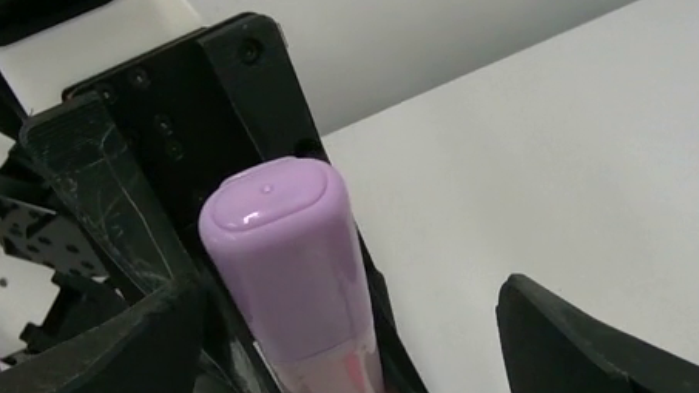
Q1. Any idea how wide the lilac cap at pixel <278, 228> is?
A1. 0.023 meters

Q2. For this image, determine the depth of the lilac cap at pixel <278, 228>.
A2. 0.095 meters

